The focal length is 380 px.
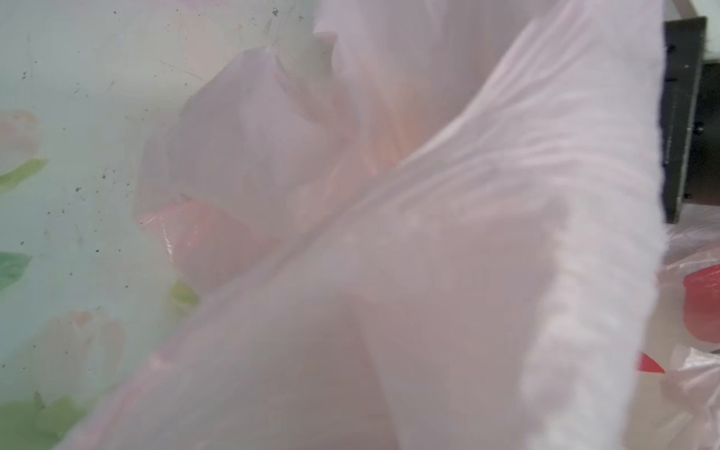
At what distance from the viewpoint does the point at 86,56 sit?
295 mm

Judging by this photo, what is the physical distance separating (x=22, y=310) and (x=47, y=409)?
50 mm

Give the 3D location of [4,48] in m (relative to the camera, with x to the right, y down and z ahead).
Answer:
(-0.228, -0.109, 0.288)

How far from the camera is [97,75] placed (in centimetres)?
28.9

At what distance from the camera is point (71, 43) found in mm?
297

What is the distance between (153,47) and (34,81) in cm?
7.2

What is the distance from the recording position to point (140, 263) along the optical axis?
24.1cm

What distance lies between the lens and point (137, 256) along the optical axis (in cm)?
24.3

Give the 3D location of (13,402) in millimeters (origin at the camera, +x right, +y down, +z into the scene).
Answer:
(-161, 78, 209)

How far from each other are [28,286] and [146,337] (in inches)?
2.55

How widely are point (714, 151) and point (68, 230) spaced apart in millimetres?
305

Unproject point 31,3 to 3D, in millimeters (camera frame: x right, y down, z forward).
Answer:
(-226, -147, 307)

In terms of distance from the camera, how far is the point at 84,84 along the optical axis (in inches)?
11.23

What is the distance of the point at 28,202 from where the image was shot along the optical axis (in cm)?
24.8

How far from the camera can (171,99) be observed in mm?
289

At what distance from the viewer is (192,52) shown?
309 millimetres
